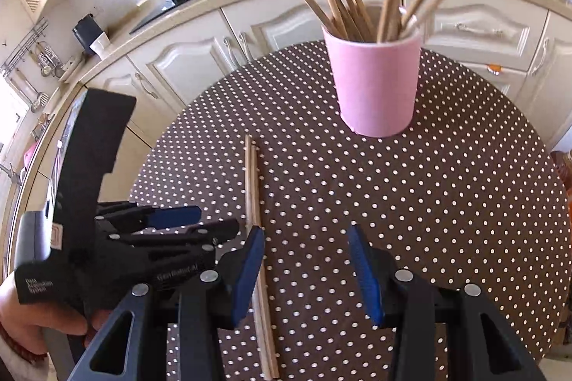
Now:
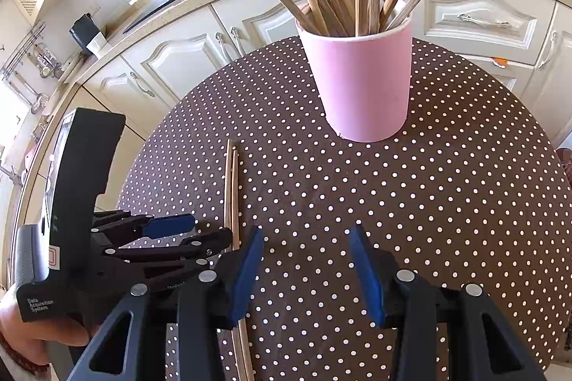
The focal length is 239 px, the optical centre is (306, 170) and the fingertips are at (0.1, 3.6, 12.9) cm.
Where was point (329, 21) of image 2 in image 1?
[348, 27]
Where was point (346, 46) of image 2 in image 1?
[366, 51]
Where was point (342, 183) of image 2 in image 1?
[357, 173]
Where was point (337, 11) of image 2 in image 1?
[355, 18]
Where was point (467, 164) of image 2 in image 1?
[468, 161]
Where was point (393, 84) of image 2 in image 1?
[404, 86]
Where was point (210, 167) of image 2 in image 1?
[230, 160]
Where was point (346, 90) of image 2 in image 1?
[362, 91]
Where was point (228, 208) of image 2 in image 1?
[249, 197]
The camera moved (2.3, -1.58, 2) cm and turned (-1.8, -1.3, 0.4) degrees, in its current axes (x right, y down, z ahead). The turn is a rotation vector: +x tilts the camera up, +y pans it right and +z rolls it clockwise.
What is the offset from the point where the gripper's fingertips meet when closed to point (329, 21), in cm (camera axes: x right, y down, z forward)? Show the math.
In image 1: (348, 27)
Lens distortion: too large to triangulate
Estimated depth ≈ 15.6 cm
Right of the camera ≈ 1.7 cm
Down from the camera ≈ -11.4 cm
Offset = (right, down, depth) - fingertips = (1.7, -11.4, 15.6) - (0.1, 3.6, 12.9) = (1.6, -15.0, 2.7) cm
Between the fingers? no
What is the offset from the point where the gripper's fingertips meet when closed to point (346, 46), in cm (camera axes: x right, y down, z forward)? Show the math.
In image 1: (366, 51)
Lens distortion: too large to triangulate
Estimated depth ≈ 12.2 cm
Right of the camera ≈ 2.3 cm
Down from the camera ≈ -7.1 cm
Offset = (right, down, depth) - fingertips = (2.3, -7.1, 12.2) - (0.1, 3.6, 12.9) = (2.2, -10.7, -0.7) cm
Between the fingers? no
